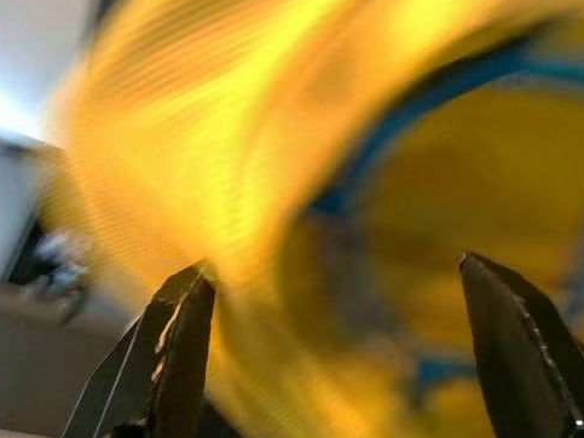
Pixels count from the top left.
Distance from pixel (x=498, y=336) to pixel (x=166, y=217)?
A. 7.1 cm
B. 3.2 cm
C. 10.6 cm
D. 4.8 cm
A.
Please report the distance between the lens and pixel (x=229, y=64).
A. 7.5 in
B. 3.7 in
B.
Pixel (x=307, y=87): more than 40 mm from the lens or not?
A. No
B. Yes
B.
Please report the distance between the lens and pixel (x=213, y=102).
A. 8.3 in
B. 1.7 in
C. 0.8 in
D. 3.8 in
D.
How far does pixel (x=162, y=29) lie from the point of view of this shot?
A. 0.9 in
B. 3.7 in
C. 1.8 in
B.
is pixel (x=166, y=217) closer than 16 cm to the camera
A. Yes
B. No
A.
